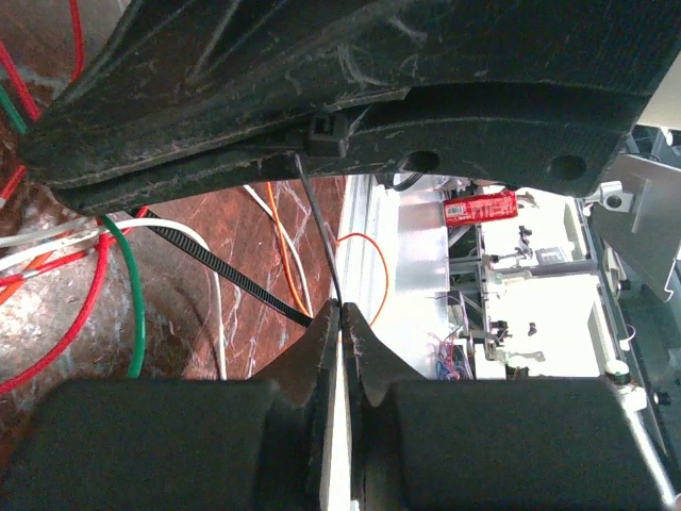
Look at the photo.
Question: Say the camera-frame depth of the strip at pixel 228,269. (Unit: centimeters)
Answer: Around 16.1 centimeters.

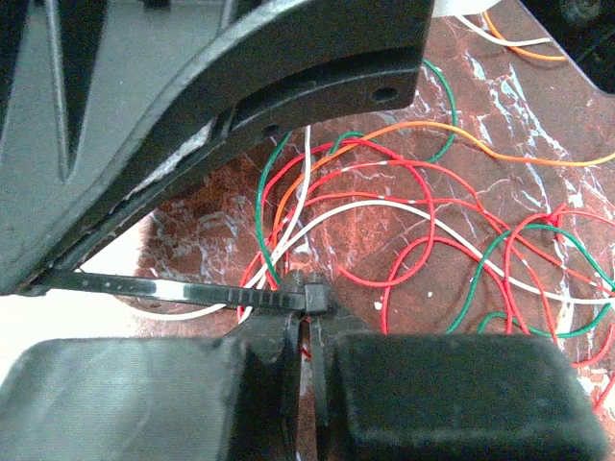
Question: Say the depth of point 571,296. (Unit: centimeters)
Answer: Around 17.9 centimeters.

